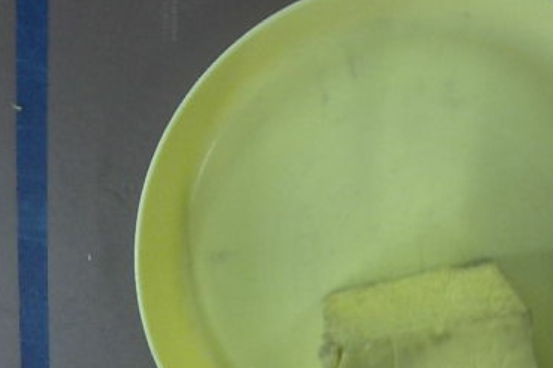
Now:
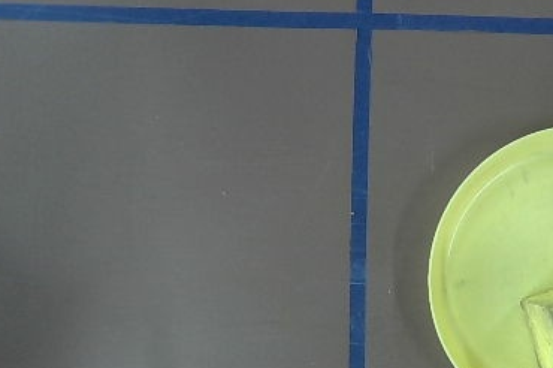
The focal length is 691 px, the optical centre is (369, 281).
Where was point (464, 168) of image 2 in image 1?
[236, 36]
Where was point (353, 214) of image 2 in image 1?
[21, 109]
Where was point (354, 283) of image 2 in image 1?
[28, 237]
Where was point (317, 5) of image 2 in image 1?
out of view
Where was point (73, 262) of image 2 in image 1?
out of view
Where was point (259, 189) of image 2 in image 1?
out of view
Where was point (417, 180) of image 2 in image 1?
[145, 52]
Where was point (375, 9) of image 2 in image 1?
out of view
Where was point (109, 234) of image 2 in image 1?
out of view
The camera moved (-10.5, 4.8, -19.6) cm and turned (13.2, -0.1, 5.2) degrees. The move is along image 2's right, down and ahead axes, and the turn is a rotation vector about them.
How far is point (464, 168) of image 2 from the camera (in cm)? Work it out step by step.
Same point in image 1: (236, 36)
Lens distortion: small
Corrected for the turn = (236, 36) rotated by (-13.2, 0.1, -5.2) degrees = (230, 216)
Parallax in x = 230 - 464 = -234 px
Pixels from centre = 230 - 369 = -139 px
Depth = (focal length × move right - pixels from centre × move ahead) / parallax = (691 × (-10.5) - (-139) × (-19.6)) / (-234) = (-7255.5 - 2724.4) / (-234) = -9979.9 / (-234) = 42.6 cm
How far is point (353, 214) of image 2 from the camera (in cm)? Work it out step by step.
Same point in image 1: (21, 109)
Lens distortion: small
Corrected for the turn = (21, 109) rotated by (-13.2, 0.1, -5.2) degrees = (24, 303)
Parallax in x = 24 - 353 = -329 px
Pixels from centre = 24 - 369 = -345 px
Depth = (focal length × move right - pixels from centre × move ahead) / parallax = (691 × (-10.5) - (-345) × (-19.6)) / (-329) = (-7255.5 - 6762) / (-329) = -14017.5 / (-329) = 42.6 cm
